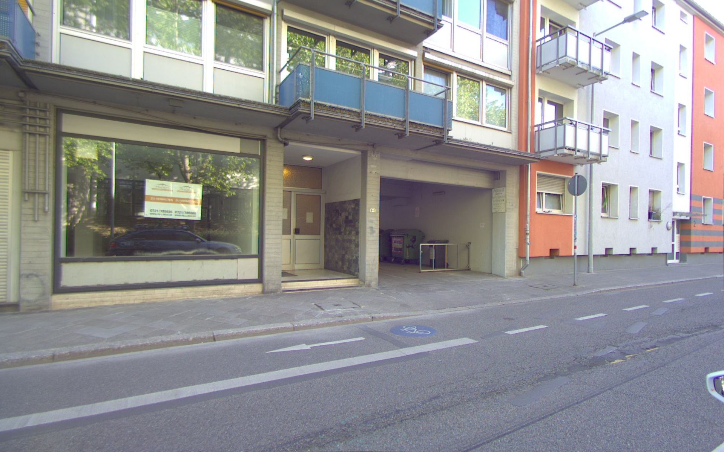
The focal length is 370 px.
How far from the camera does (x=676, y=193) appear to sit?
18.3 meters

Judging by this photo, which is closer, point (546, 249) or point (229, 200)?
point (229, 200)

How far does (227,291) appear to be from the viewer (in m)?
7.84

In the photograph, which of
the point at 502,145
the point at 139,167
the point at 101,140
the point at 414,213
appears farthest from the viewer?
the point at 414,213

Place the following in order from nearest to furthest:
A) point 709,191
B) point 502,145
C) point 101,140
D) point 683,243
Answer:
point 101,140, point 502,145, point 683,243, point 709,191

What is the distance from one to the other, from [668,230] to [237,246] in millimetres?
20785

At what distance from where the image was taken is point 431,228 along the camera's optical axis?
15.4m

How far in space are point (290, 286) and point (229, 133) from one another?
139 inches

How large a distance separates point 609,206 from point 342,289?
12870 millimetres

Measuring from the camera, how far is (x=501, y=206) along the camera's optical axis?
1216 cm

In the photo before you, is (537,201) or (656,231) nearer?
(537,201)

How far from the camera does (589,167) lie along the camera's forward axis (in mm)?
13976

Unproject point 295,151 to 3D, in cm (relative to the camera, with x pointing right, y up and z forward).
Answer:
(-183, 196, 981)

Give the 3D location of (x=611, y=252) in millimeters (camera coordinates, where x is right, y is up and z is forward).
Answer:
(10250, -962, 15454)

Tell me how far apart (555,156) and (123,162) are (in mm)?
14264

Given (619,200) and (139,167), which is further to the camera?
(619,200)

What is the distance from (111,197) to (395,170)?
14.8 metres

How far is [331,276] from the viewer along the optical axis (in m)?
11.5

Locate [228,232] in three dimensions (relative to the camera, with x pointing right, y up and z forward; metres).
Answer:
(-4.19, -0.10, 11.40)

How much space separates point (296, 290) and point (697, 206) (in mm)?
23210

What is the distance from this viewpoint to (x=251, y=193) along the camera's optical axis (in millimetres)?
8669

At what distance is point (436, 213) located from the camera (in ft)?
49.5

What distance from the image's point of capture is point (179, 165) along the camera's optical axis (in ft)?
31.8
